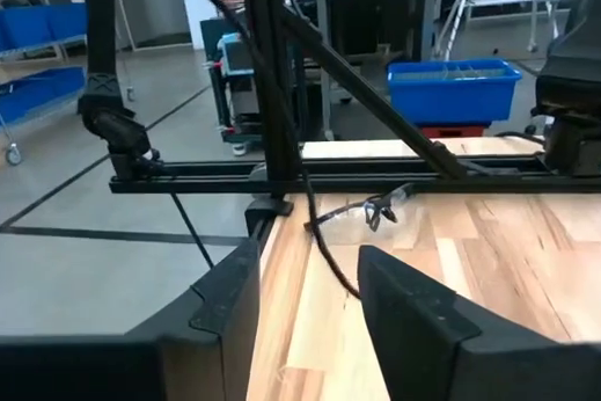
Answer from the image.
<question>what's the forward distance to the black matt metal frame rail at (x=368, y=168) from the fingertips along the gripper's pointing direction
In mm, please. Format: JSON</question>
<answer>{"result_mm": 414}</answer>
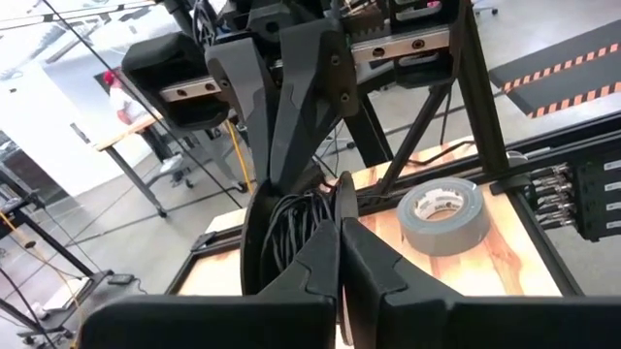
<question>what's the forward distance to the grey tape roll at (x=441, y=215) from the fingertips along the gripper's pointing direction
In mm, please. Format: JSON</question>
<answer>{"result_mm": 357}</answer>
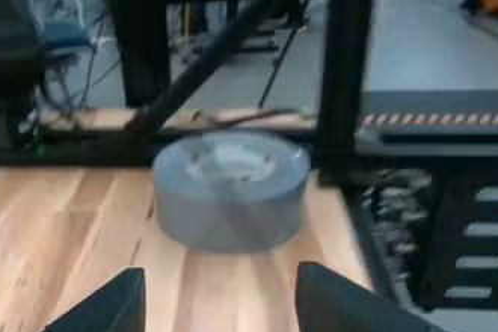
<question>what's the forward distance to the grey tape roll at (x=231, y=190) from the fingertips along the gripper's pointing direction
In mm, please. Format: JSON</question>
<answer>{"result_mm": 288}</answer>
